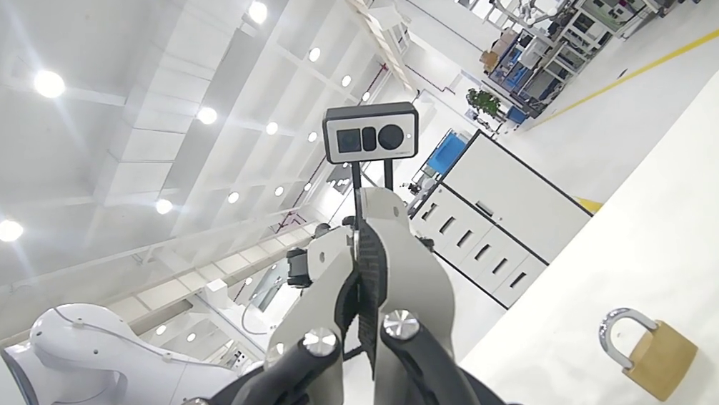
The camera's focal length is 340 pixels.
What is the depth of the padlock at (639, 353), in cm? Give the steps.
Real span ≈ 4.4 cm
Opposite edges: (625, 374), (663, 321)
Span in the image = √((663 - 625)² + (374 - 321)²) = 65 px
Distance from the camera = focal length · real span / span in the image = 340 · 4.4 / 65 = 23.0 cm
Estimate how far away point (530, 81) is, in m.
5.143
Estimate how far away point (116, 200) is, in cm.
349.9
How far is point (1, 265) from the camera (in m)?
2.930
